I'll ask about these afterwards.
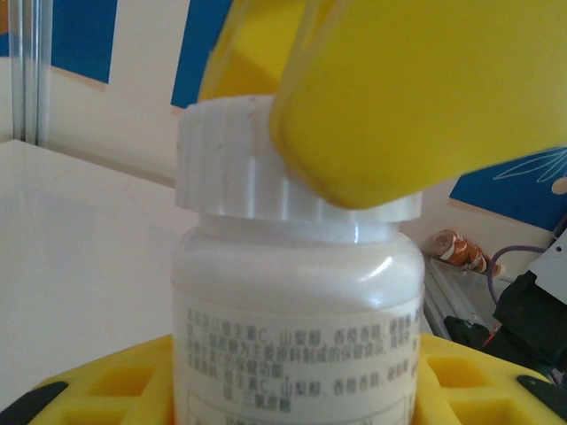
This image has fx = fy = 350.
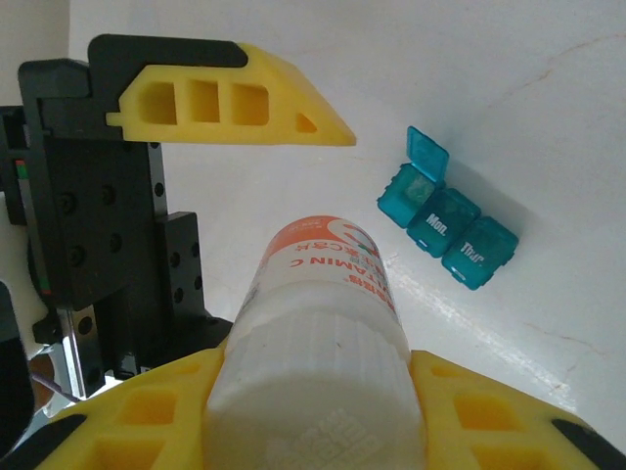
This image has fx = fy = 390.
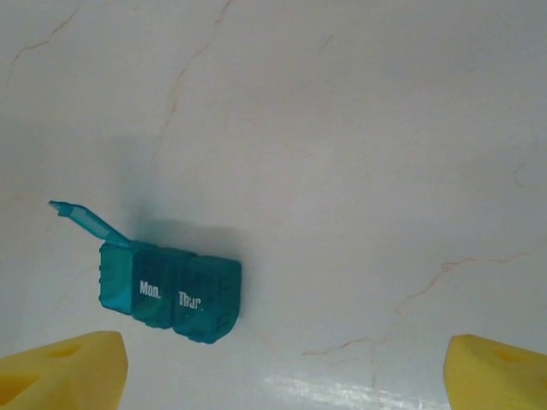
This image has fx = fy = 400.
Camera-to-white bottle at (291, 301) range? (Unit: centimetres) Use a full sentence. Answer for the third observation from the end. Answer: The white bottle at (291, 301) lies at roughly 4.8cm from the camera.
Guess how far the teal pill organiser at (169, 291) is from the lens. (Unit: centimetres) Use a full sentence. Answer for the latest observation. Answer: In camera coordinates, the teal pill organiser at (169, 291) has a depth of 20.6cm.
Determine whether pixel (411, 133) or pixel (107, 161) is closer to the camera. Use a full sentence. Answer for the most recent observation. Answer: In the depth comparison of pixel (411, 133) and pixel (107, 161), the closer one is pixel (411, 133).
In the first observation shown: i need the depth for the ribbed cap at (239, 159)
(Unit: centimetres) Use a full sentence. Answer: The distance from the camera to the ribbed cap at (239, 159) is 4.9cm.
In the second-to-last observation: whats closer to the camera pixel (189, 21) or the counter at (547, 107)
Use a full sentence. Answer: Comparing how far pixel (189, 21) and the counter at (547, 107) are from the camera, the nearer is the counter at (547, 107).
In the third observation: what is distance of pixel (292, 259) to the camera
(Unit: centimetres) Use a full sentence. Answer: In camera coordinates, pixel (292, 259) has a depth of 19.7cm.
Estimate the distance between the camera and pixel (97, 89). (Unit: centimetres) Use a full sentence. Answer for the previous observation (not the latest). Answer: The camera sees pixel (97, 89) at a depth of 9.8cm.
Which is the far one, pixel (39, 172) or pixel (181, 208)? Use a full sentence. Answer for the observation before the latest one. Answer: Seen from the camera, of pixel (39, 172) and pixel (181, 208) the further one is pixel (181, 208).
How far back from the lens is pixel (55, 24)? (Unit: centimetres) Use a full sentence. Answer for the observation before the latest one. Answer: The z-distance from the camera to pixel (55, 24) is 54.4cm.
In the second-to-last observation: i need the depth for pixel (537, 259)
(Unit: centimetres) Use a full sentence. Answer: The estimated depth of pixel (537, 259) from the camera is 23.3cm.
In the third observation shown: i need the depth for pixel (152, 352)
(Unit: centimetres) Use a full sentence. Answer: The camera sees pixel (152, 352) at a depth of 24.7cm.
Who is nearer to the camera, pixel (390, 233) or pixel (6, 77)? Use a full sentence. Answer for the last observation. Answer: Looking at pixel (390, 233) and pixel (6, 77), what sits nearer the lens is pixel (390, 233).
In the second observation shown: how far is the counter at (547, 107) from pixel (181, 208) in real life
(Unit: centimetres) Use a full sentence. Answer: Going straight from pixel (181, 208) to the counter at (547, 107) covers 36.4cm.
